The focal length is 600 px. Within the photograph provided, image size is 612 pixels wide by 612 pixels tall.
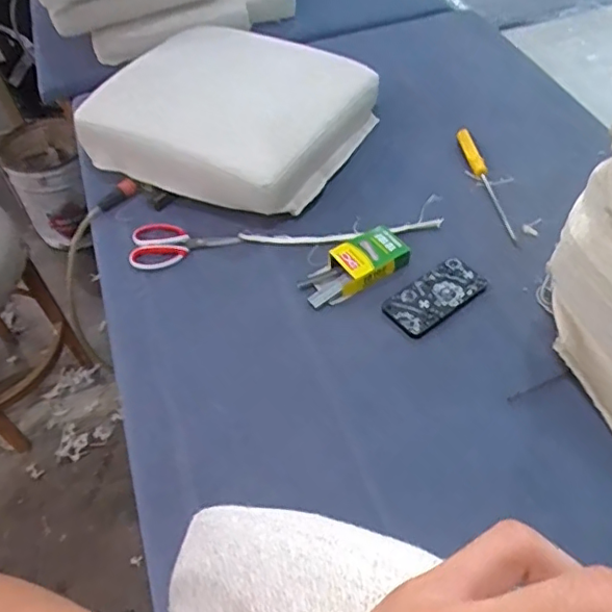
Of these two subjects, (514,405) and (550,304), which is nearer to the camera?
(514,405)

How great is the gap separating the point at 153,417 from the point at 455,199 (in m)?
0.65

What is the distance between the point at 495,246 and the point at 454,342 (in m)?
0.22

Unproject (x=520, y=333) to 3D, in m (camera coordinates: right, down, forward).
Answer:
(0.315, 0.040, 0.875)

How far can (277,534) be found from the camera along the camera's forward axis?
1.051 feet

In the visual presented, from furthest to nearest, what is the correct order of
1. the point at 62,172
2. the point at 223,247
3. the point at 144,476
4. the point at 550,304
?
1. the point at 62,172
2. the point at 223,247
3. the point at 550,304
4. the point at 144,476

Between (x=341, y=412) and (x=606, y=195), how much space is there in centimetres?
42.5

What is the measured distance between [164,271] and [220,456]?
0.37 m

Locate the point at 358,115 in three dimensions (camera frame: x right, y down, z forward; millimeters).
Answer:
(101, -366, 1143)

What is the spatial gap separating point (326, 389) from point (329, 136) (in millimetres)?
478

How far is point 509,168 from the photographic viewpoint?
1.12m

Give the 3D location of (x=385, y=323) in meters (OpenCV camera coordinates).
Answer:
(0.121, 0.026, 0.909)

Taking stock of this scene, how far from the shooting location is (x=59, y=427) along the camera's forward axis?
1708 millimetres

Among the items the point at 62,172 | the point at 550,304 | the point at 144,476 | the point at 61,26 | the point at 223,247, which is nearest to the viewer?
the point at 144,476

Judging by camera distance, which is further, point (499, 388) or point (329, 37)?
point (329, 37)

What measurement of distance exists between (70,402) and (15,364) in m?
0.22

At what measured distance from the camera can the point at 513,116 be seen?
1.22m

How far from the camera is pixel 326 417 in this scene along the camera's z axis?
2.596ft

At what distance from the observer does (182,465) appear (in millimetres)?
752

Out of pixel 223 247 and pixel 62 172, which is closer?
pixel 223 247

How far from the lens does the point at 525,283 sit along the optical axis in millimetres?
944

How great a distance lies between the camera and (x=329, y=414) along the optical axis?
79.7cm

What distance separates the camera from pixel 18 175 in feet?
5.58
